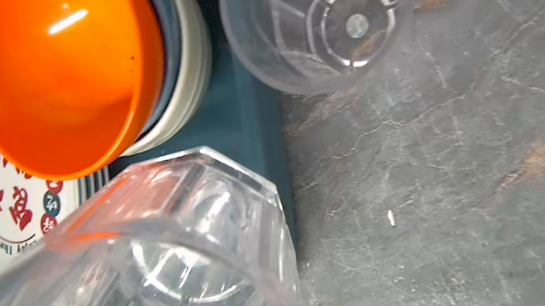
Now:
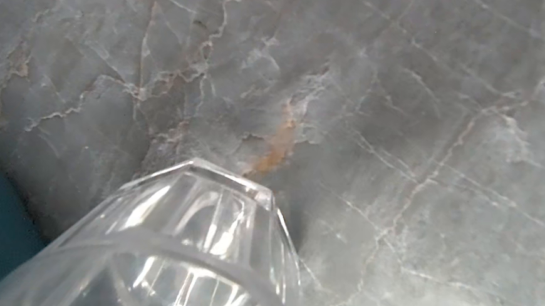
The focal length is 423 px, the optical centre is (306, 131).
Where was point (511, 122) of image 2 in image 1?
out of view
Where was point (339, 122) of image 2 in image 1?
out of view
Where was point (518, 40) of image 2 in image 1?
out of view
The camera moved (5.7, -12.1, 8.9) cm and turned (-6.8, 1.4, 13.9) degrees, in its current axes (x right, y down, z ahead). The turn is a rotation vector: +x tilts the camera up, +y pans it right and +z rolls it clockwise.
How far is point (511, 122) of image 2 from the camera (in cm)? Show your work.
In image 1: out of view, so can't triangulate
Estimated depth ≈ 11.9 cm
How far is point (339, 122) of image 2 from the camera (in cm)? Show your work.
In image 1: out of view, so can't triangulate
Estimated depth ≈ 13.4 cm
